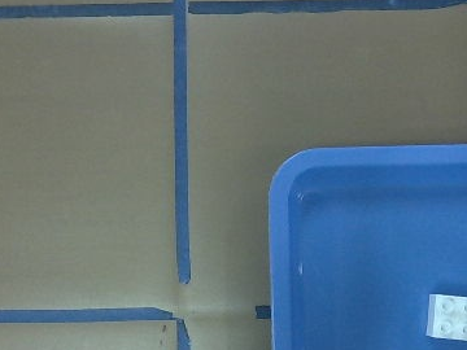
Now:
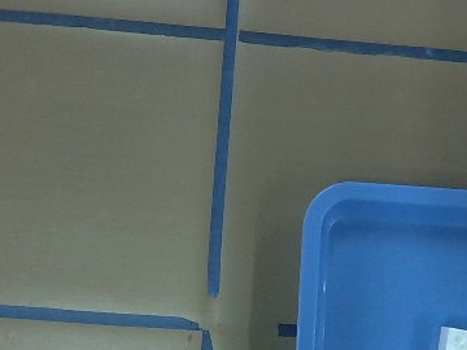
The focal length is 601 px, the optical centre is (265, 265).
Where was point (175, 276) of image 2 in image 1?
[143, 266]
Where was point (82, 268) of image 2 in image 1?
[48, 266]
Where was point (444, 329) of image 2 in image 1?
[431, 297]
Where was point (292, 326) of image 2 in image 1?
[268, 307]
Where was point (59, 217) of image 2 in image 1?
[19, 215]
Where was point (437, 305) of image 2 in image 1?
[423, 272]
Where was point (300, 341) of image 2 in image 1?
[275, 324]
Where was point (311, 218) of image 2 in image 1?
[276, 191]
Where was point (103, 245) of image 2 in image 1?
[66, 240]
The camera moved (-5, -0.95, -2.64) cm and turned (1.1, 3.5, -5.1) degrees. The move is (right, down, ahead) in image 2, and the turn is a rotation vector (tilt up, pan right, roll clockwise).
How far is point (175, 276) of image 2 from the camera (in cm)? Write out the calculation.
Match in image 1: (143, 266)
Lens distortion: small
With the camera's turn undone = (143, 266) rotated by (-1.1, -3.5, 5.1) degrees = (104, 265)
Shift in x = 104 - 175 = -71 px
Pixels from centre = 104 - 265 = -161 px
Depth = (focal length * move right - pixels from centre * move ahead) / shift = (601 * (-5) - (-161) * (-2.64)) / (-71) = (-3005 - 425.04) / (-71) = -3430.04 / (-71) = 48.3 cm
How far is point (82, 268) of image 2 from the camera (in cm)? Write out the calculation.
Match in image 1: (48, 266)
Lens distortion: small
With the camera's turn undone = (48, 266) rotated by (-1.1, -3.5, 5.1) degrees = (6, 256)
Shift in x = 6 - 82 = -76 px
Pixels from centre = 6 - 265 = -259 px
Depth = (focal length * move right - pixels from centre * move ahead) / shift = (601 * (-5) - (-259) * (-2.64)) / (-76) = (-3005 - 683.76) / (-76) = -3688.76 / (-76) = 48.5 cm
